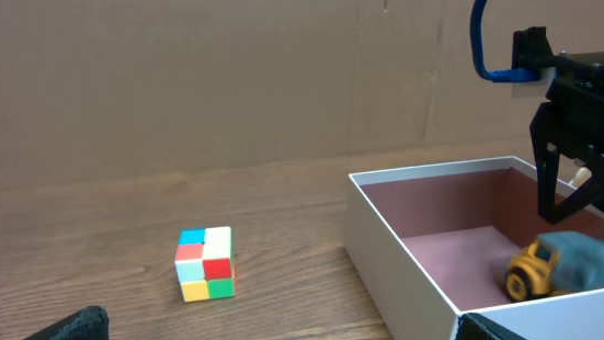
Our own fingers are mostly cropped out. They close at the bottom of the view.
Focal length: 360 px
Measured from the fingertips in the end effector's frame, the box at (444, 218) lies 18.6 cm right, 12.9 cm down and 28.9 cm forward.
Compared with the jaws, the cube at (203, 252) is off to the left.
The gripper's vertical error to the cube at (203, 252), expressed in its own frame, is 11.3 cm down.
